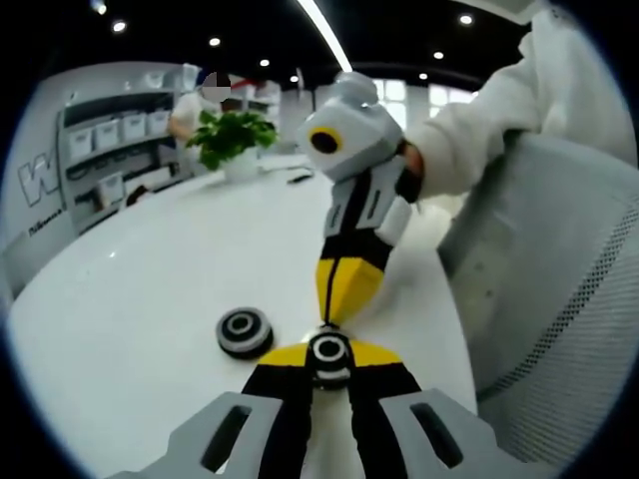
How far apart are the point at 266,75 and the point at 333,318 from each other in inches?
212.62

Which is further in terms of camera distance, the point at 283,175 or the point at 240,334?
the point at 283,175

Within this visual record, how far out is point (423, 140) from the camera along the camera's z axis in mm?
182

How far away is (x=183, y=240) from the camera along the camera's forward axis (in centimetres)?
31.0

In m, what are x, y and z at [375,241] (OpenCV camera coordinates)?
(0.033, -0.002, 0.135)

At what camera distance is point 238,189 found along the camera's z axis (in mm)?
624

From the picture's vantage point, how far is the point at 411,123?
4113 mm

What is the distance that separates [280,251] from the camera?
268 mm

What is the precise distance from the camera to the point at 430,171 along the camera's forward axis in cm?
18.7

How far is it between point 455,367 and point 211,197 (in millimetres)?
678

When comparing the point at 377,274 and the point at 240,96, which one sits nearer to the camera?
the point at 377,274

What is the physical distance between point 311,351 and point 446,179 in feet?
0.685

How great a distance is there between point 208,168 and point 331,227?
0.723 meters

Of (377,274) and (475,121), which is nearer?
(377,274)

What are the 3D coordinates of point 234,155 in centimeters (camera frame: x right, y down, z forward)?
(-32.3, -32.2, 66.2)

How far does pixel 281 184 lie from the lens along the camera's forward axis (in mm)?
630

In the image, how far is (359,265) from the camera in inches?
5.14

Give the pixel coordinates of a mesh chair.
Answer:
(559, 299)
